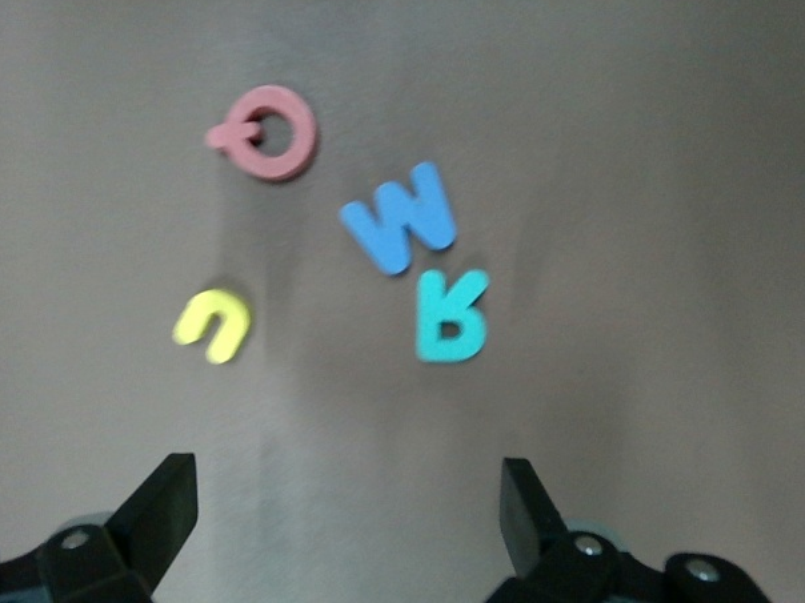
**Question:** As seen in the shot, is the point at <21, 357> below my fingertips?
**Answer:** No.

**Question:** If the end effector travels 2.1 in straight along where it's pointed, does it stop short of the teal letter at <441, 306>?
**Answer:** No.

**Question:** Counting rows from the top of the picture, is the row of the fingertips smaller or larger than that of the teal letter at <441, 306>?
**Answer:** The row number is larger for the fingertips.

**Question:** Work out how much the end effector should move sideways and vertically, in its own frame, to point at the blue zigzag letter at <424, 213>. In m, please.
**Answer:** It's 0.026 m right and 0.087 m up in the gripper's frame.

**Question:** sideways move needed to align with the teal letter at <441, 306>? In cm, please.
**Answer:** Best guess: 3.2 cm right.

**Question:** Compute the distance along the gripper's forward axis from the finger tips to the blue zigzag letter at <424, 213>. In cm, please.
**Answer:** Around 3.2 cm to go.

